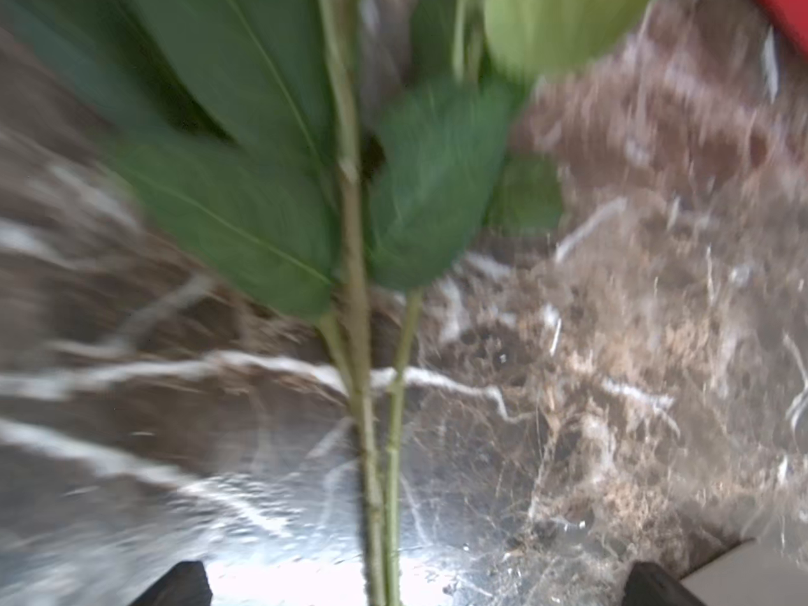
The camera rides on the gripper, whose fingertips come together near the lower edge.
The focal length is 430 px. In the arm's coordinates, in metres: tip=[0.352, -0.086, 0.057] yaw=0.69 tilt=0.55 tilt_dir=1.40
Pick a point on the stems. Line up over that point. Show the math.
Stems: at (371, 492)
Spot straight below the gripper: (349, 488)
Offset right in the image ≈ 0.007 m
Offset up in the image ≈ -0.003 m
Image right, in the arm's axes = (cos(yaw), sin(yaw)) = (cos(0.69), sin(0.69)) = (0.771, 0.637)
Image up, in the arm's axes = (-sin(yaw), cos(yaw)) = (-0.637, 0.771)
Move = offset right * image right + offset up * image up = 0.007 * (0.771, 0.637) + (-0.003) * (-0.637, 0.771) = (0.007, 0.002) m
Target = tip + move = (0.352, -0.086) + (0.007, 0.002) = (0.359, -0.084) m
Length of the move = sqrt(0.007^2 + 0.002^2) = 0.007 m
Lined up already (within 0.02 m)? 0.007 < 0.02, so yes
